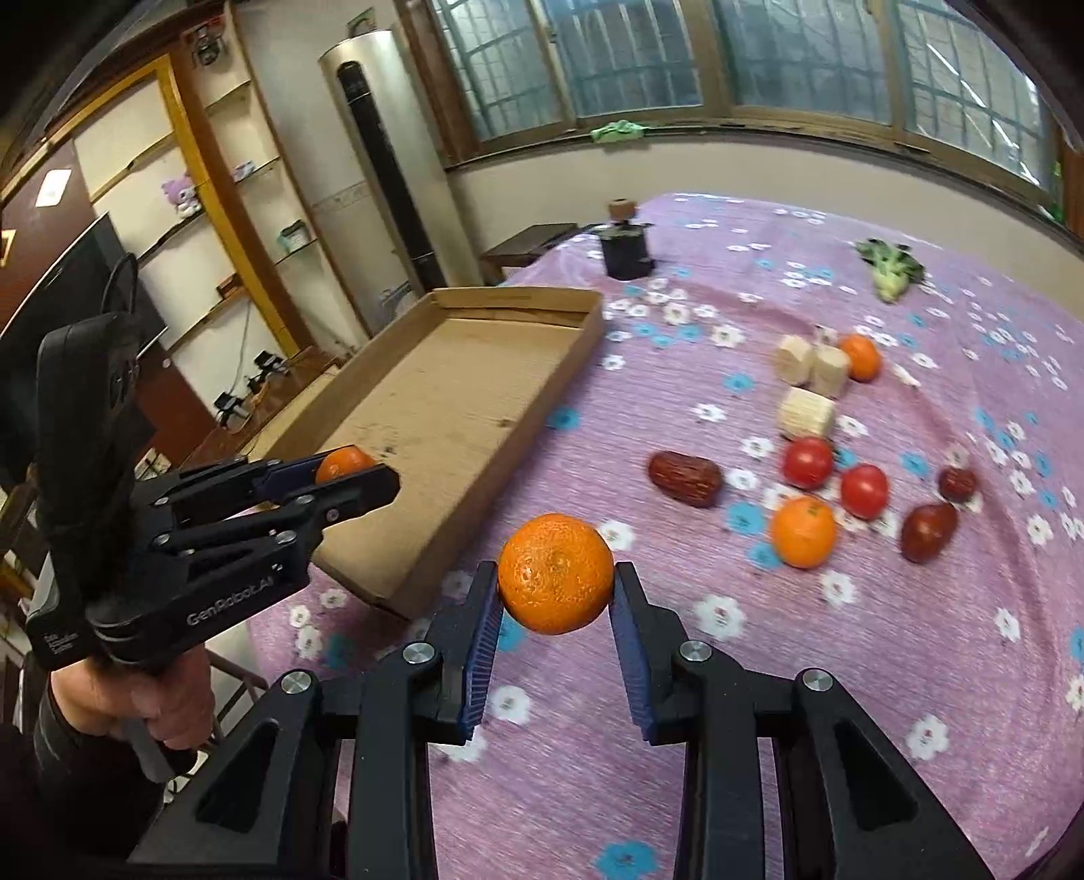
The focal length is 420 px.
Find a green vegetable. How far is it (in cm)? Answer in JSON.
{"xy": [886, 279], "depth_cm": 30.6}
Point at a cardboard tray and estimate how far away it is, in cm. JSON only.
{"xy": [449, 395], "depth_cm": 34.1}
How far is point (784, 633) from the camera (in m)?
0.162
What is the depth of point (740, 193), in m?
1.047
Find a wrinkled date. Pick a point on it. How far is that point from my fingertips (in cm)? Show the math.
Where the fingertips would meet: pixel (556, 581), depth ≈ 12.9 cm
Wrinkled date: pixel (686, 478), depth ≈ 21.2 cm
Forward = object depth - fingertip depth = 21.2 - 12.9 = 8.3 cm
Right of the fingertips ≈ 6.9 cm
Down from the fingertips ≈ -3.0 cm
Total distance = √(forward² + right² + down²) = √(8.3² + 6.9² + (-3.0)²) = 11.2 cm
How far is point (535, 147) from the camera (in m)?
1.369
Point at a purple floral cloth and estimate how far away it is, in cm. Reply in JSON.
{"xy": [517, 807], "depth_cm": 13.4}
